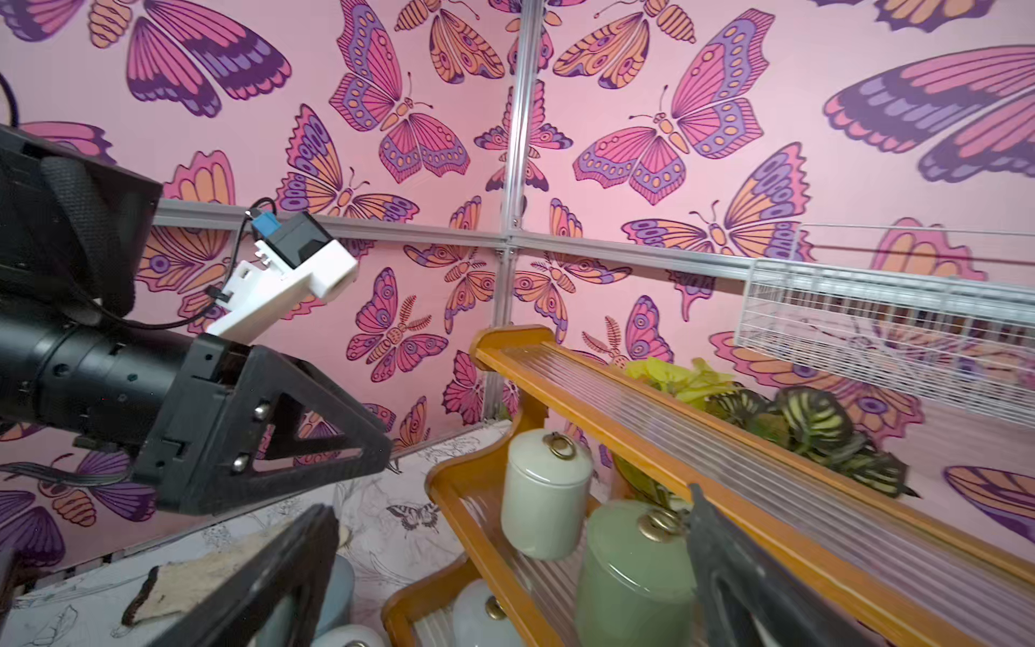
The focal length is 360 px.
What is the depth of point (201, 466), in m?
0.144
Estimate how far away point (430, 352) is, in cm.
77.3
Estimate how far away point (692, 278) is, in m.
0.569
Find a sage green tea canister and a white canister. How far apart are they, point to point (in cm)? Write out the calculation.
Sage green tea canister: at (634, 603), depth ≈ 21.4 cm
White canister: at (547, 461), depth ≈ 29.9 cm
Gap across the image ≈ 6.3 cm
Depth gap = 29.9 − 21.4 = 8.5 cm
Distance = √(gap across the image² + depth gap²) = √(6.3² + 8.5²) = 10.6 cm
